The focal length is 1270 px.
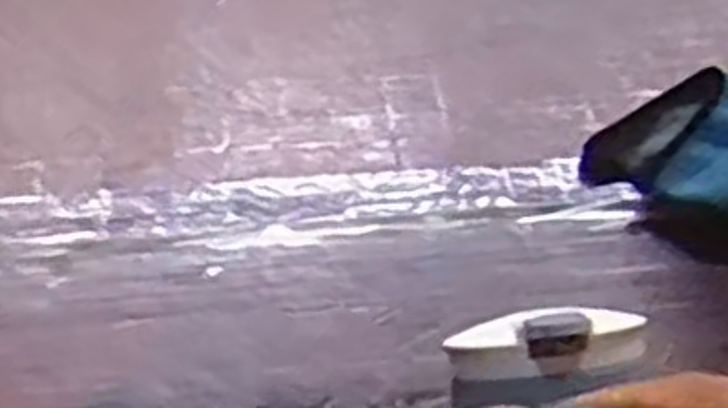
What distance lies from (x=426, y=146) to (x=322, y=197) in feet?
0.247

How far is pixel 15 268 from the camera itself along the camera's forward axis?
2.156 feet

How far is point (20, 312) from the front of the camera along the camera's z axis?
63.9 cm

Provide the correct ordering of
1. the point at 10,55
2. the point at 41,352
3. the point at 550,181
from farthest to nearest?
the point at 10,55, the point at 550,181, the point at 41,352

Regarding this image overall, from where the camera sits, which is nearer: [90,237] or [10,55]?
[90,237]

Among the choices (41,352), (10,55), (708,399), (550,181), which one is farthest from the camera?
(10,55)

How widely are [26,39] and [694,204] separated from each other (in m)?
0.411

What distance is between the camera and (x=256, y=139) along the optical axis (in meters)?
0.720

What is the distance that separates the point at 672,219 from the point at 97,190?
0.311 metres

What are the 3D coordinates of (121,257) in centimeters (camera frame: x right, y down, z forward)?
(-12.5, 2.8, 66.0)

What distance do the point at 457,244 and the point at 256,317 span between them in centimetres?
11.5

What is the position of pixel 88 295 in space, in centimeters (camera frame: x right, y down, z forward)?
(-13.9, 4.6, 64.3)

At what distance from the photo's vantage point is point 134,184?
0.693 m

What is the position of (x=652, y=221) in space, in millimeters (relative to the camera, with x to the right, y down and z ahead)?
(156, 9, 686)

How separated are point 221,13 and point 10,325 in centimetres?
25.8

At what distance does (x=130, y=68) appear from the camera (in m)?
0.766

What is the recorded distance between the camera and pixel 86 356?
619 mm

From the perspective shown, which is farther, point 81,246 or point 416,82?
point 416,82

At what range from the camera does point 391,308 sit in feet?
2.121

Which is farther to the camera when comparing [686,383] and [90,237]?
[90,237]

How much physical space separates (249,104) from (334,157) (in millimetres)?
65

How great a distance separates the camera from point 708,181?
685 millimetres

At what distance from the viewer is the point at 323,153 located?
716mm
